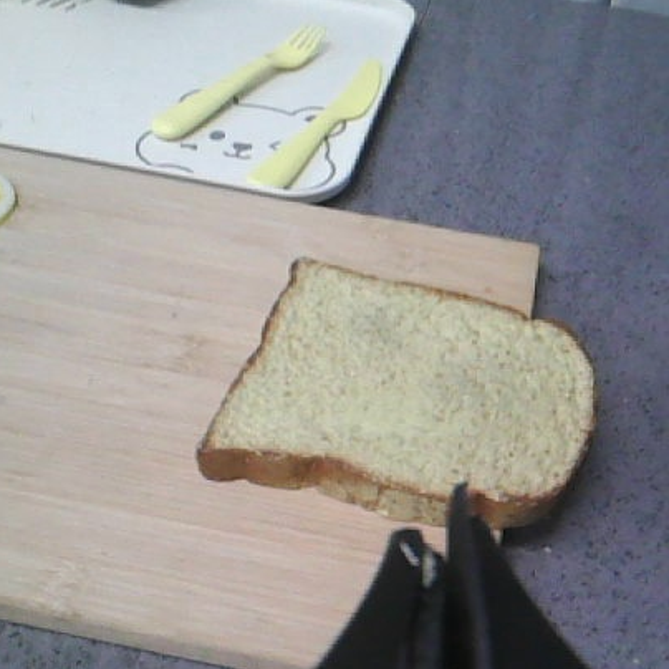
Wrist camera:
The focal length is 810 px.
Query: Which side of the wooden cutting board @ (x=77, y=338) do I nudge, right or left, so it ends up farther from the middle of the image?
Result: right
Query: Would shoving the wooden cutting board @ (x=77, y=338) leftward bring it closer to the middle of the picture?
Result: no
